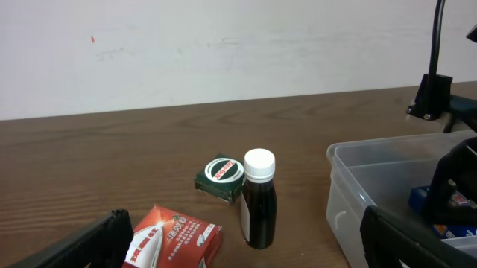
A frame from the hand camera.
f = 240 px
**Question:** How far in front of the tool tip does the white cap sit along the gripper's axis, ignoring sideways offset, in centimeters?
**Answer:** roughly 12.2 centimetres

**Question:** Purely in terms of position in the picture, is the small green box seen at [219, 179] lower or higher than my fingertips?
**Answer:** higher

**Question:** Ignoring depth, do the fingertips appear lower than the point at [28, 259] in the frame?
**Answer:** no

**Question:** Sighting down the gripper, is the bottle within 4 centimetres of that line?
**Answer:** no

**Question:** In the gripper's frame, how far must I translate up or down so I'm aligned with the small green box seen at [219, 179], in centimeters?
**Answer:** down 13.0 centimetres

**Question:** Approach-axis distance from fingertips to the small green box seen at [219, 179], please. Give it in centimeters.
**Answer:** roughly 20.3 centimetres

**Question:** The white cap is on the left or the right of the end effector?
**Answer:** right

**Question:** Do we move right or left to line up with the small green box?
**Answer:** left

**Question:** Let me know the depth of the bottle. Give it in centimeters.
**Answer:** roughly 23.4 centimetres

